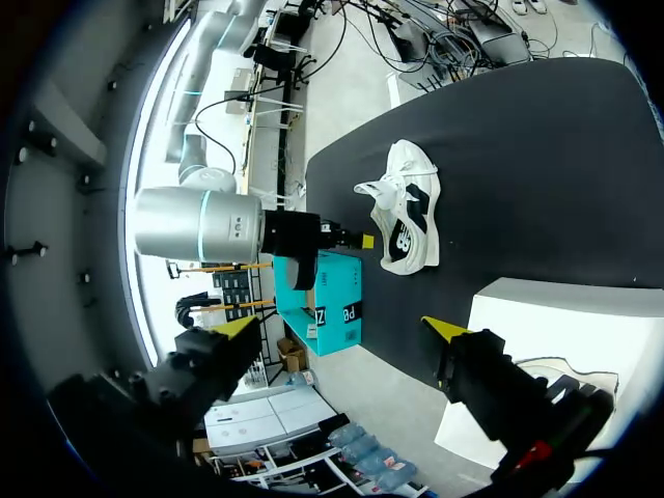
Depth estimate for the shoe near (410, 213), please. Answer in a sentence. The camera is separated from the shoe near (410, 213) by 39.0 cm.
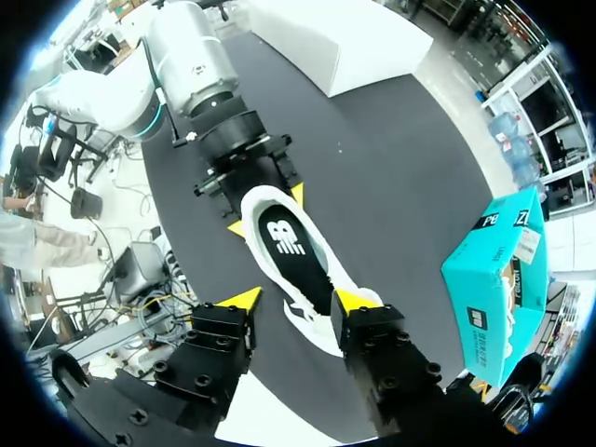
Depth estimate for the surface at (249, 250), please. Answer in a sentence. The camera is separated from the surface at (249, 250) by 30.2 cm.
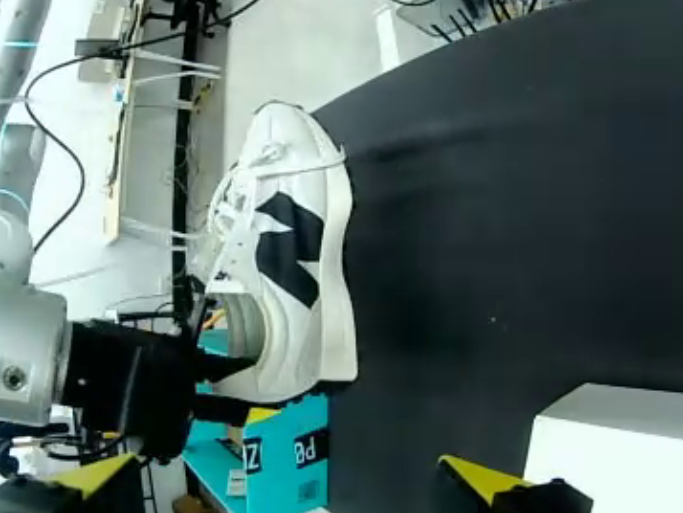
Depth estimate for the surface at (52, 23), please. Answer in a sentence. The camera is separated from the surface at (52, 23) by 259.6 cm.
